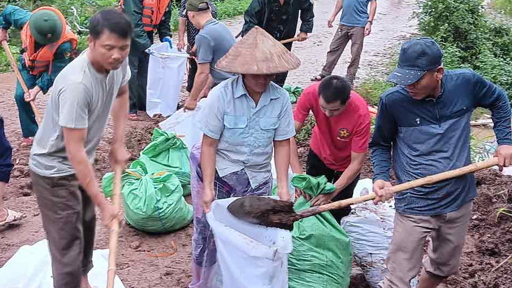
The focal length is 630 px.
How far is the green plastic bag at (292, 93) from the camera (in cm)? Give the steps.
Endpoints: (283, 89), (303, 89)
True span ≈ 20.4 cm
Span in the image = 303 − 283 = 20 px
Depth = focal length × true span ÷ span in the image = 630 × 20.4 ÷ 20 = 642.6 cm
